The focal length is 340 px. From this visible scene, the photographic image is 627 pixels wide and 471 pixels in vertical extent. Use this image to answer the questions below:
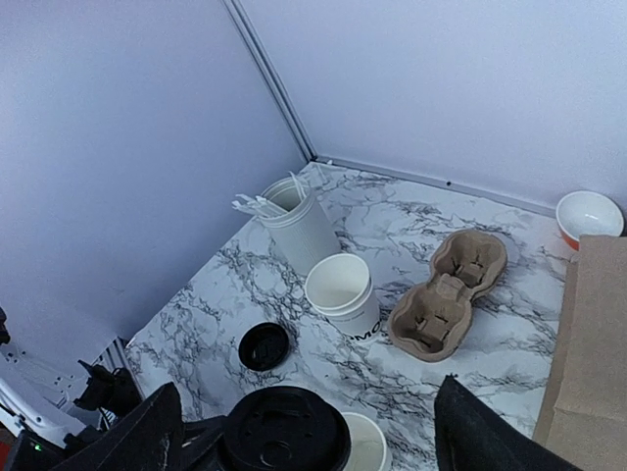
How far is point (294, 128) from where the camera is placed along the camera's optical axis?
924mm

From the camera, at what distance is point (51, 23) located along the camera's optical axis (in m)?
0.461

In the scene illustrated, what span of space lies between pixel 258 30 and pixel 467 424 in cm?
87.2

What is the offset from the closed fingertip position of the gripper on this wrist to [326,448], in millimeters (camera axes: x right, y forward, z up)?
(11, 75, -73)

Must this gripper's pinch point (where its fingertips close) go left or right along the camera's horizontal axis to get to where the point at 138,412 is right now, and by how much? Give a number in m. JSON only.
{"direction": "left", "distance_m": 0.045}

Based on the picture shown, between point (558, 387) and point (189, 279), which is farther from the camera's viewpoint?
point (189, 279)

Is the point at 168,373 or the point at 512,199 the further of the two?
the point at 168,373

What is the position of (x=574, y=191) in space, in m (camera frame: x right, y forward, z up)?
(0.457, 0.446, 0.069)

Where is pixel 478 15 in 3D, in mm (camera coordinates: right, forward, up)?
(250, 375, 314)

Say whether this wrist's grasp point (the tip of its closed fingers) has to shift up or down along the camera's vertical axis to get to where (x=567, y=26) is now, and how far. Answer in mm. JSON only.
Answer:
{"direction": "up", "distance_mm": 319}

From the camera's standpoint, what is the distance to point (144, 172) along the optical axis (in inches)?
27.62

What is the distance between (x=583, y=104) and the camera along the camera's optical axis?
1.129ft

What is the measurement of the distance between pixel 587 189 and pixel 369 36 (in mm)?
469

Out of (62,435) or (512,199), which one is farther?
(512,199)

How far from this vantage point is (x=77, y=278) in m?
0.651

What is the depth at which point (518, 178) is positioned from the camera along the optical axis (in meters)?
0.526

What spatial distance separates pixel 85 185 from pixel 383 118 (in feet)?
2.161

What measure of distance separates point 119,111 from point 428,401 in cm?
77.8

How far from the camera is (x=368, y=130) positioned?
0.742 metres

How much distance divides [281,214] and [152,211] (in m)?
0.382

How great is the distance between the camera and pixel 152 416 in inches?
2.91

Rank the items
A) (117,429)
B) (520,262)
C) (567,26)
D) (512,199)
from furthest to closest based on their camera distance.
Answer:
(512,199)
(520,262)
(567,26)
(117,429)

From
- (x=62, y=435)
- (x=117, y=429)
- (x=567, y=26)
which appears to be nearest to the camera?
(x=117, y=429)

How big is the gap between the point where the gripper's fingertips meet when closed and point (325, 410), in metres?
0.121

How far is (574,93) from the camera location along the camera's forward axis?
1.134ft

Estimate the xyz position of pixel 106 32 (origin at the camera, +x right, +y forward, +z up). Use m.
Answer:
(-0.425, 0.547, 0.425)

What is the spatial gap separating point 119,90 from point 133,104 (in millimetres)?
47
